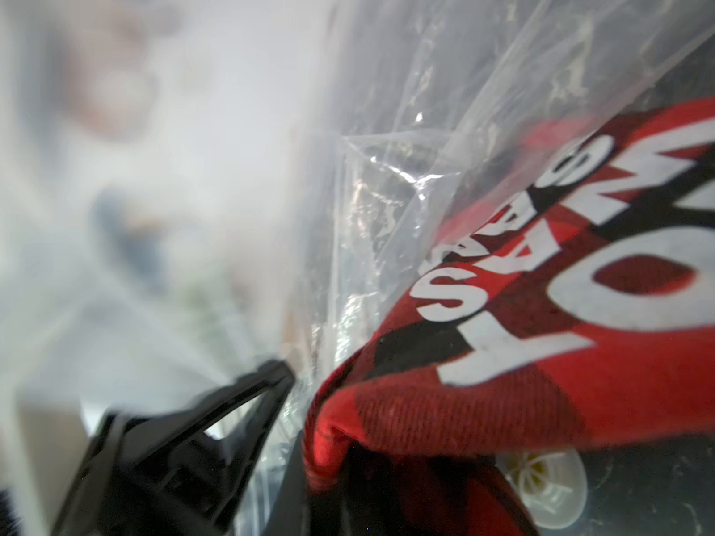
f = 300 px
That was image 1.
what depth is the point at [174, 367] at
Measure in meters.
~0.532 metres
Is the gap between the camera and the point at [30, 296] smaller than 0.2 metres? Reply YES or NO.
NO
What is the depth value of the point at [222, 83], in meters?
~0.505 metres
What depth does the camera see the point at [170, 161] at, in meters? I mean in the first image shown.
~0.479 metres
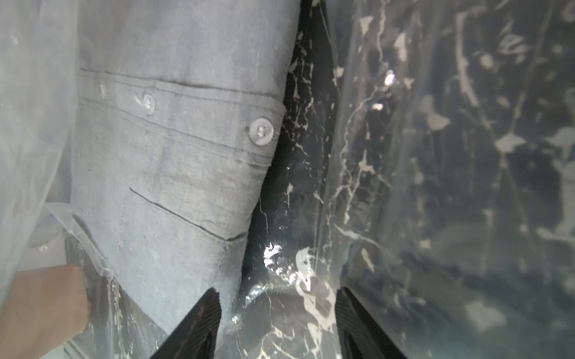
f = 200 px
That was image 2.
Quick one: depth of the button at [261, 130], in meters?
~0.100 metres
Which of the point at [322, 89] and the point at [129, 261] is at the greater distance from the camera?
The point at [129, 261]
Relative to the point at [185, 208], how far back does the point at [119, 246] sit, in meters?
~0.057 metres
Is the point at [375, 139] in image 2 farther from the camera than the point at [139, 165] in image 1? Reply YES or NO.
NO
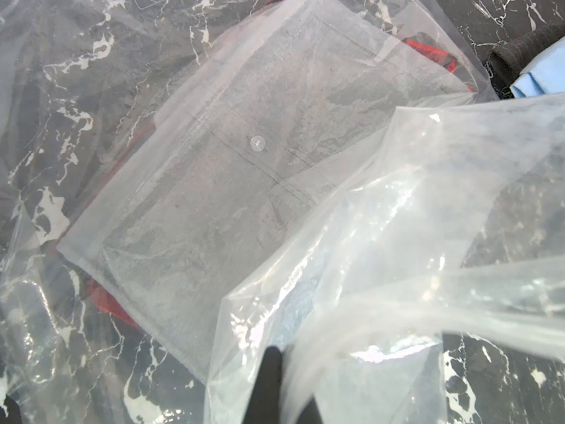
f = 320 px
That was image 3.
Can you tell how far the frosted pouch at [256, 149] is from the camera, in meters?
~0.262 metres
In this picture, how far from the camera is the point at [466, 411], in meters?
~0.243 metres
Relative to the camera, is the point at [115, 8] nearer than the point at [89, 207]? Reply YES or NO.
NO
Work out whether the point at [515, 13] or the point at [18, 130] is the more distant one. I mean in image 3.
The point at [515, 13]
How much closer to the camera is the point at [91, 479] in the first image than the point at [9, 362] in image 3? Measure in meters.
0.101 metres
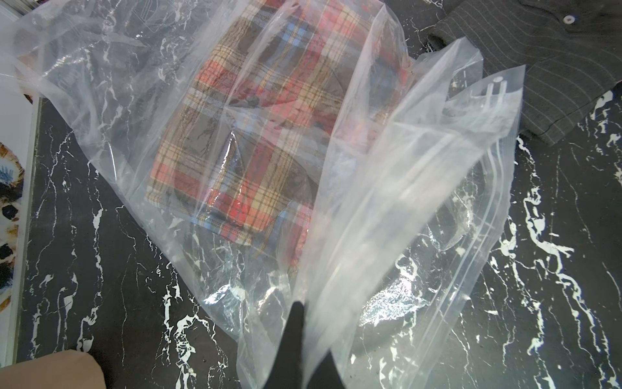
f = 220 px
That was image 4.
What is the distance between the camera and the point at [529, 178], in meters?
~0.280 metres
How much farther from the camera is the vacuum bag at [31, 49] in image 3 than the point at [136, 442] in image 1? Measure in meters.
0.148 metres
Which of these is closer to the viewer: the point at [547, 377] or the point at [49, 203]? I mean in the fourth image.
The point at [547, 377]
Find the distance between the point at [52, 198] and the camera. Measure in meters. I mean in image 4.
~0.332 metres
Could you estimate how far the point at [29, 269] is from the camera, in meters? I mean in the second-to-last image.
~0.222 metres
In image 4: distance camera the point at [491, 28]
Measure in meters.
~0.304 metres
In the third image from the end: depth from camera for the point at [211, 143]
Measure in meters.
~0.107 metres
